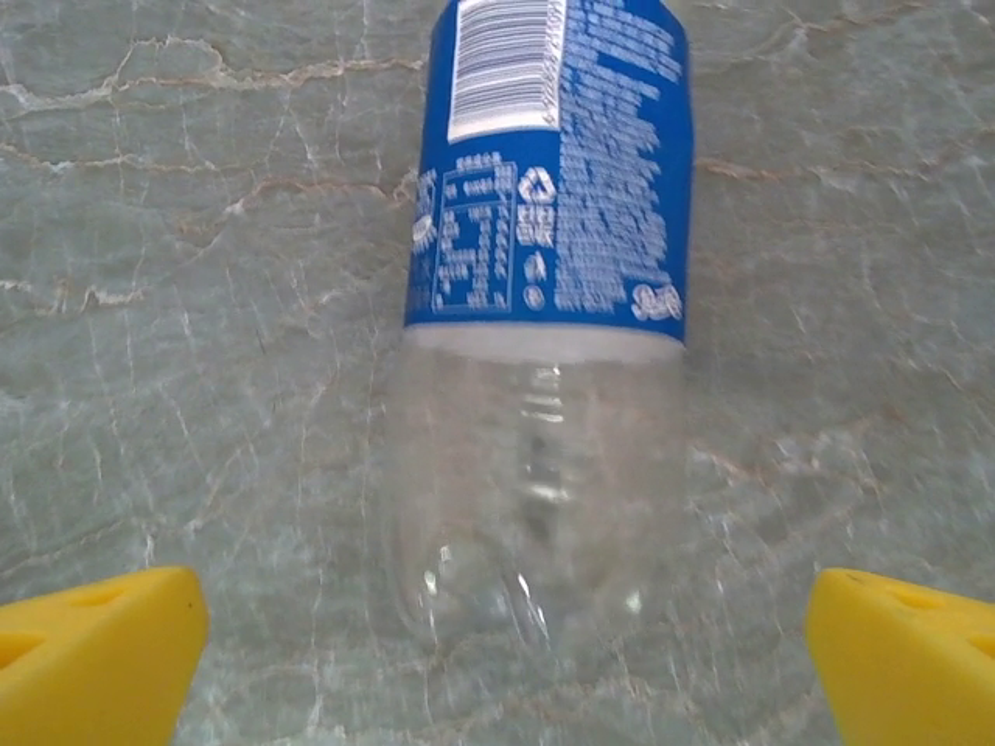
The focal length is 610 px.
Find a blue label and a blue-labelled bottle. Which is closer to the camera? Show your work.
Blue label: at (554, 205), depth ≈ 12.1 cm
Blue-labelled bottle: at (534, 512), depth ≈ 16.7 cm
Depths: 12.1 < 16.7
Answer: blue label
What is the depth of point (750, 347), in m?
0.174
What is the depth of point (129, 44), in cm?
18.2
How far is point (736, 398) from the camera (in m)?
0.172
